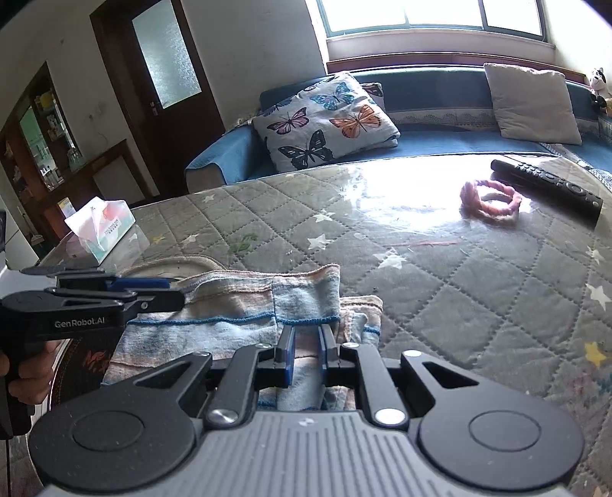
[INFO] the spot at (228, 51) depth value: 1406 mm
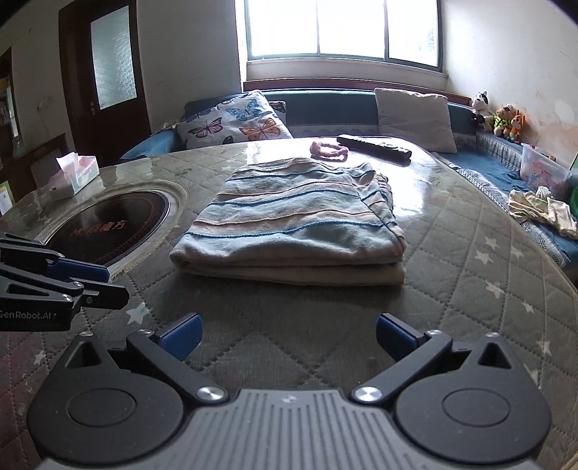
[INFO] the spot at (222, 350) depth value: 167 mm
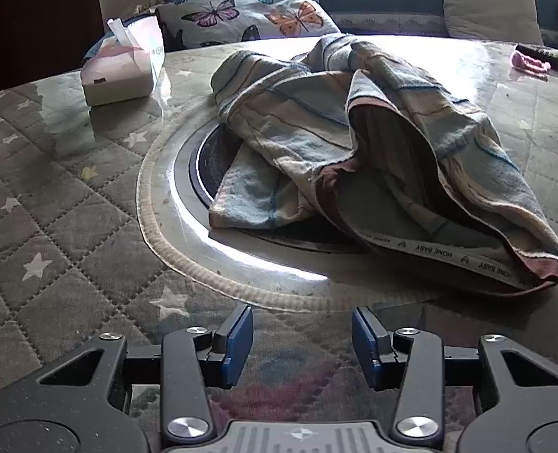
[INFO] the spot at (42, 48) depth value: 1804 mm
